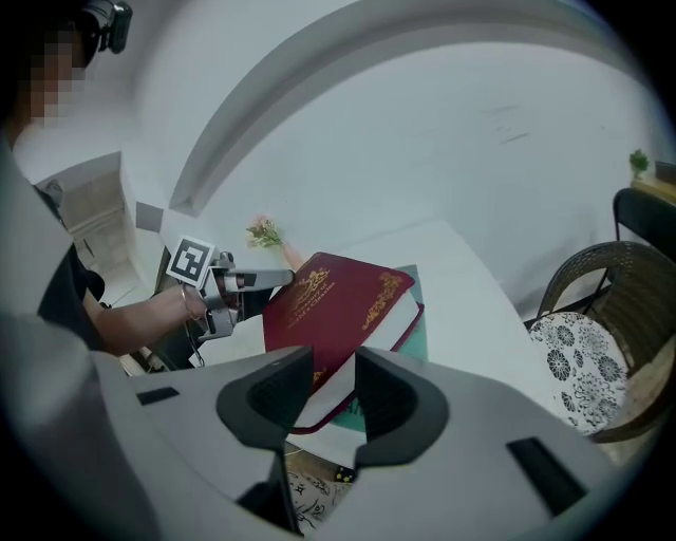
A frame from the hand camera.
<question>Camera-to-point (434, 208) range?</question>
<answer>48.8cm.</answer>
<question>distance from point (288, 277) to point (307, 225)?</question>
<answer>49.4cm.</answer>
<question>Point (256, 222) to point (237, 207), how far?</question>
<answer>29.8cm.</answer>
<question>Tell me the distance from the viewpoint to point (237, 207).</question>
<answer>76.4cm.</answer>
<question>what depth is point (449, 181) at</question>
<answer>42.7cm.</answer>
